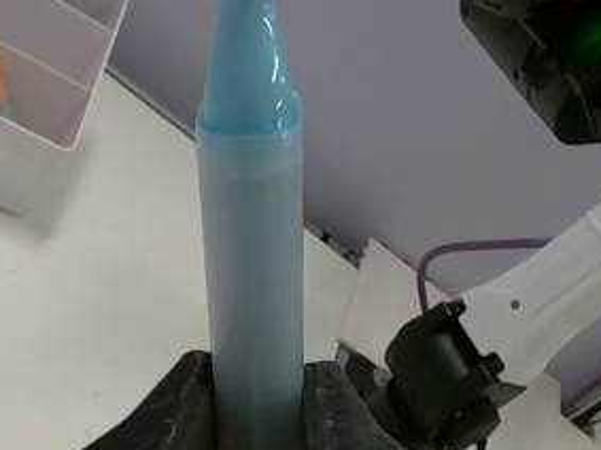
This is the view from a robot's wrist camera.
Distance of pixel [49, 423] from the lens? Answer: ~47.9 centimetres
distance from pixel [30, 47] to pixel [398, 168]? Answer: ~39.1 centimetres
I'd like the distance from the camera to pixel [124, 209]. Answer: ~66.7 centimetres
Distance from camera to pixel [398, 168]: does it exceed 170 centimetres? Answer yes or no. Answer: No
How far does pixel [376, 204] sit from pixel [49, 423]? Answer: ~47.2 centimetres
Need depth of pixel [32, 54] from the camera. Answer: ~59.5 centimetres
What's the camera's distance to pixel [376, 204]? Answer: ~87.0 centimetres
